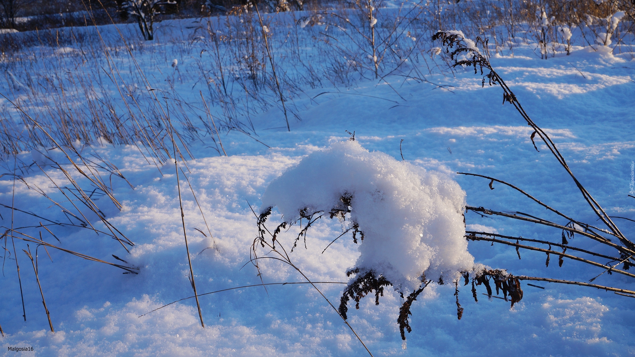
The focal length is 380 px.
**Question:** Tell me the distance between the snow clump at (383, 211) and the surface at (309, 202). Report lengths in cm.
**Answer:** 9.7 cm.

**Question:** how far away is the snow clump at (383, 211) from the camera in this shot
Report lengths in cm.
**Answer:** 49.8 cm.

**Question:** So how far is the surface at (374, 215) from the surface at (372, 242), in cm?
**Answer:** 4.0 cm.

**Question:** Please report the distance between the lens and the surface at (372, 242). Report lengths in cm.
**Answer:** 51.8 cm.

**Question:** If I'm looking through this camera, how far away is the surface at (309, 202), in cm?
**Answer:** 50.9 cm.

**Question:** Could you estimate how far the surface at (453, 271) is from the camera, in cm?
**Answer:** 50.1 cm.

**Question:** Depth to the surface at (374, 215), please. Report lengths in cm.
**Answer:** 50.2 cm.

